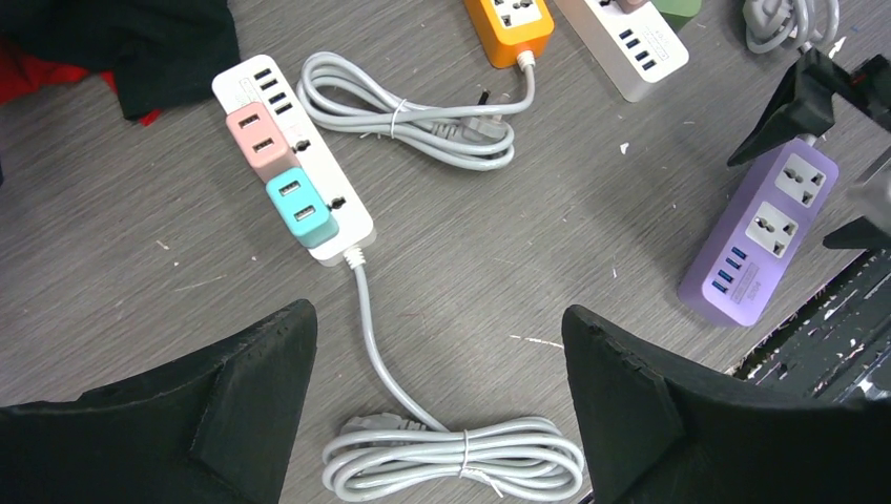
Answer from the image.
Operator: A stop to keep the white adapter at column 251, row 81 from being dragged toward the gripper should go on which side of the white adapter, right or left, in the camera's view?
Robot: right
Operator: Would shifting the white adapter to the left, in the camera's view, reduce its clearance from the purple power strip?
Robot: no
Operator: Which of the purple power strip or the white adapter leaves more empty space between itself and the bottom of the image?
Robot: the white adapter
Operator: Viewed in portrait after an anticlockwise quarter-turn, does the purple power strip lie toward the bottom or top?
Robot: top
